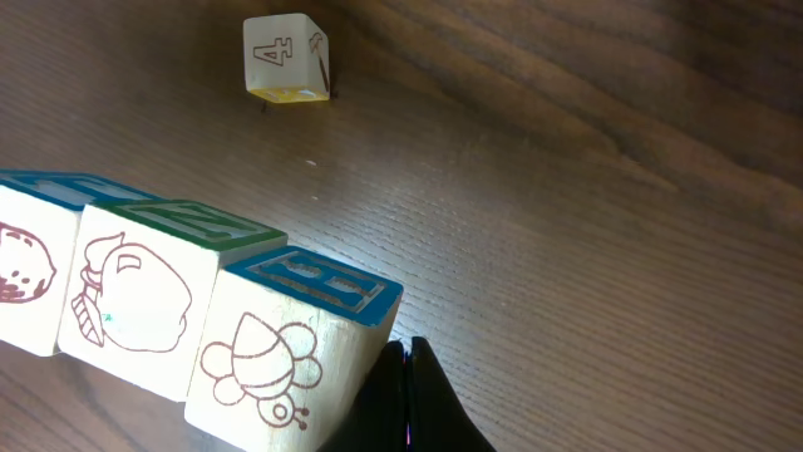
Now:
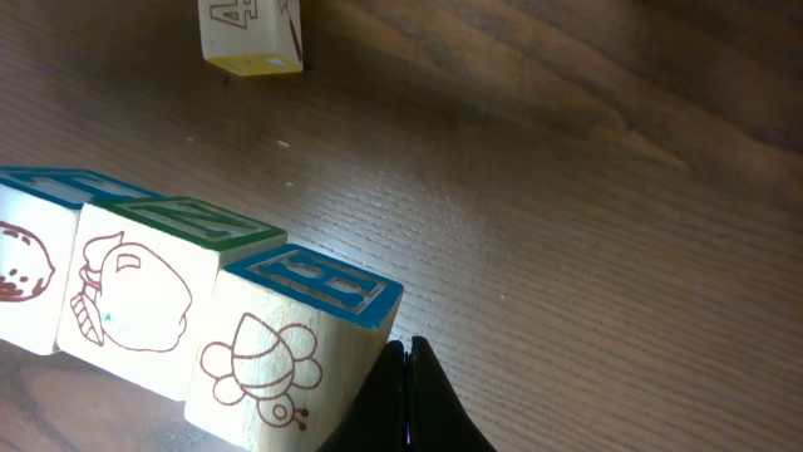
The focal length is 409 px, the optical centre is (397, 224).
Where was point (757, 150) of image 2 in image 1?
[741, 174]
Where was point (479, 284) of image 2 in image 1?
[482, 292]
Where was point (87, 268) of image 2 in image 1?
moved
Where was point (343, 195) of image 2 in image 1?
[361, 208]
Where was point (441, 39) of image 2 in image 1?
[450, 73]
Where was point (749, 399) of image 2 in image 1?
[740, 411]
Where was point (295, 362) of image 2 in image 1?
moved
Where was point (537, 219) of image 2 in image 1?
[535, 233]
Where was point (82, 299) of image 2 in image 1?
moved
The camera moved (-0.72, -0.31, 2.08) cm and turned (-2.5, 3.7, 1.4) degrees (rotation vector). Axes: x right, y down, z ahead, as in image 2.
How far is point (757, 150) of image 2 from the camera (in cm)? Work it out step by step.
In image 1: (741, 174)
Lens distortion: small
With the camera's turn undone = (741, 174) rotated by (2.5, -3.7, -1.4) degrees = (699, 151)
Disparity in x = 699 - 757 = -58 px
Pixels from centre = 699 - 397 = 302 px
Depth = (focal length * move right - pixels from centre * move ahead) / disparity = (409 * (-0.72) - 302 * 2.08) / (-58) = (-294.48 - 628.16) / (-58) = -922.64 / (-58) = 15.9 cm
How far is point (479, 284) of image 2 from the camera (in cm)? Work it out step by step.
In image 1: (482, 292)
Lens distortion: small
With the camera's turn undone = (482, 292) rotated by (2.5, -3.7, -1.4) degrees = (456, 271)
Disparity in x = 456 - 479 = -23 px
Pixels from centre = 456 - 397 = 59 px
Depth = (focal length * move right - pixels from centre * move ahead) / disparity = (409 * (-0.72) - 59 * 2.08) / (-23) = (-294.48 - 122.72) / (-23) = -417.2 / (-23) = 18.1 cm
